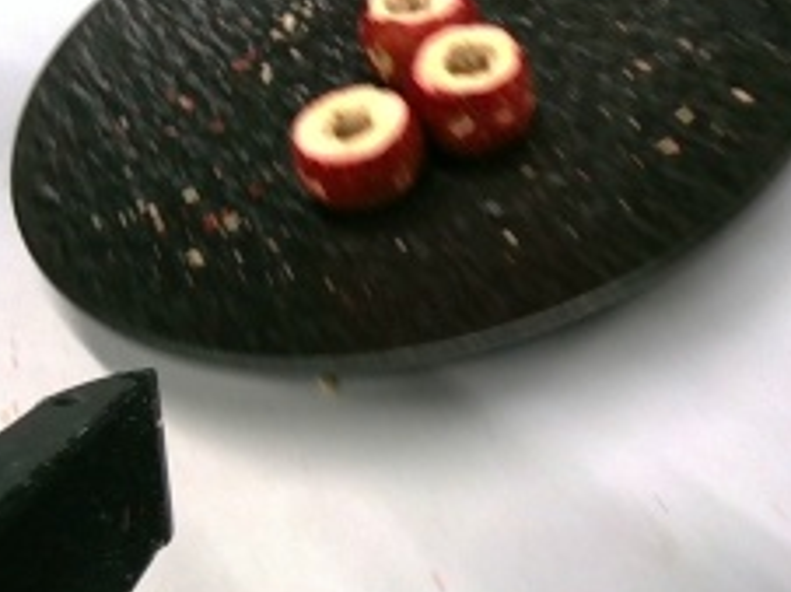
the cored fruit at pixel [355, 131] width across	1.1 inches
range to the cored fruit at pixel [355, 131]	6.9 inches
